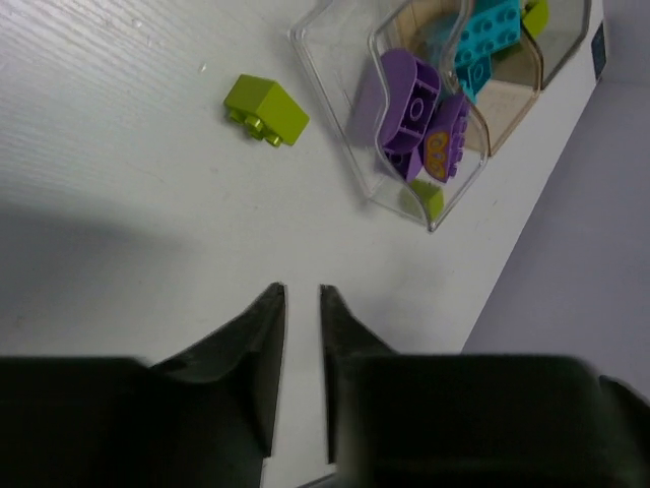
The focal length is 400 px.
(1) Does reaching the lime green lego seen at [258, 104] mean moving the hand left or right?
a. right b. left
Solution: b.
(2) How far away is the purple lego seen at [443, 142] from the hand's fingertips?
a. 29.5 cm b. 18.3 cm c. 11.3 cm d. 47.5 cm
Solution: b.
